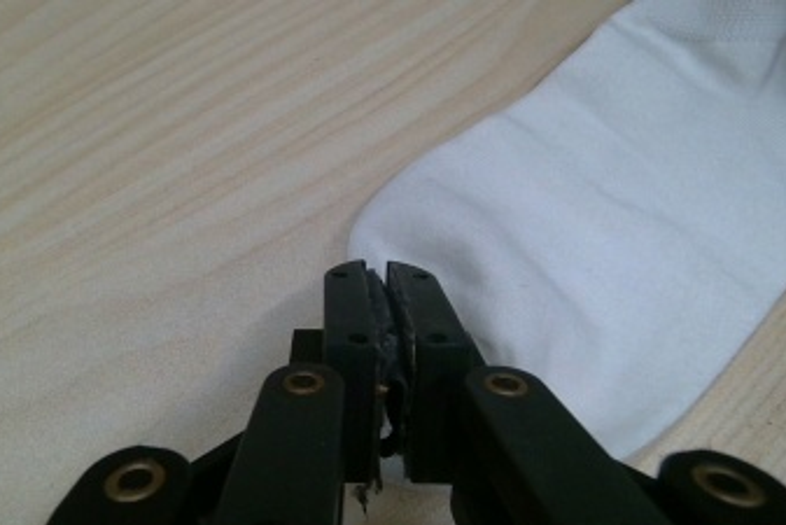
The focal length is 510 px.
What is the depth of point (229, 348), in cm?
11.3
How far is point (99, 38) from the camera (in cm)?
15.0
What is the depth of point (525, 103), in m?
0.14
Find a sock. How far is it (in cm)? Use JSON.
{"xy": [635, 234], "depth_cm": 12.9}
